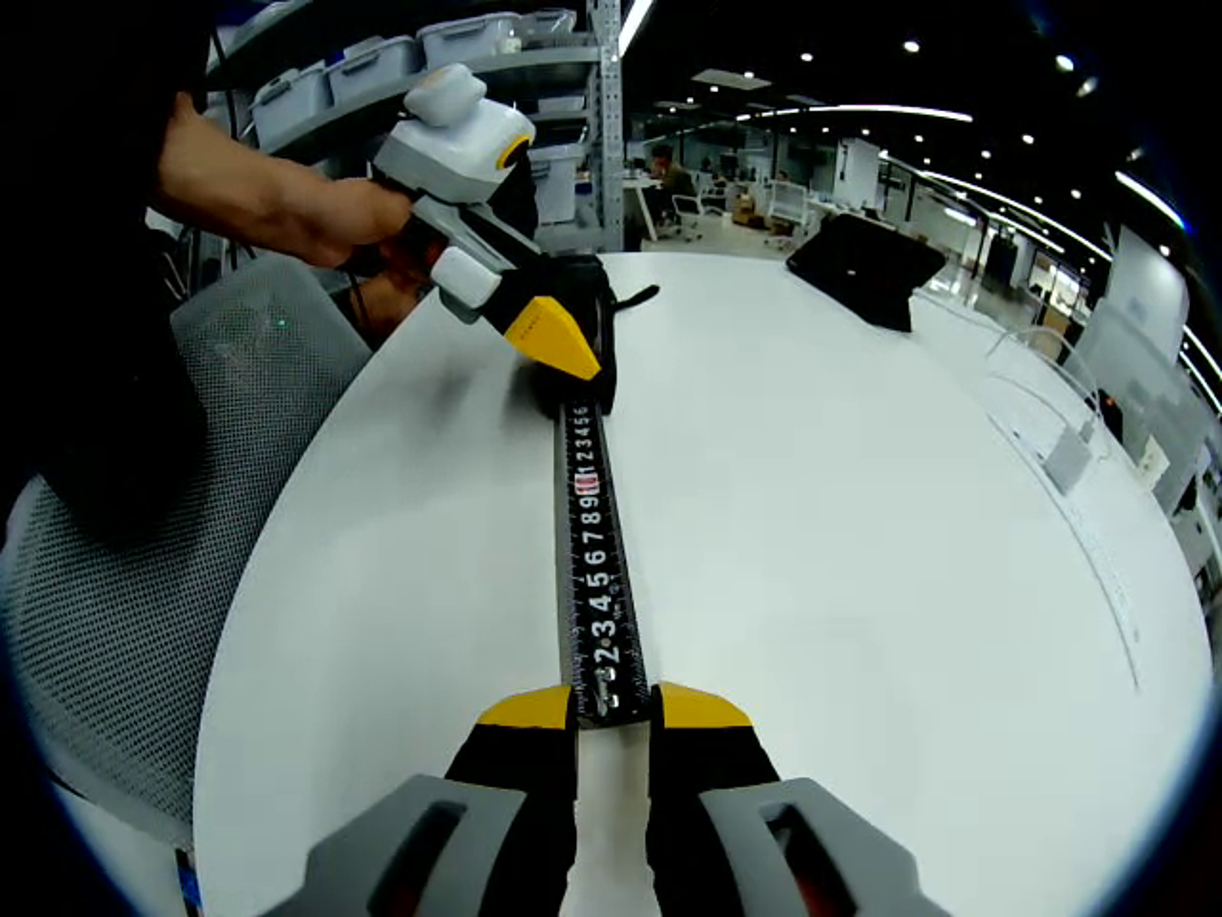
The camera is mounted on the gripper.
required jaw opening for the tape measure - 1in.
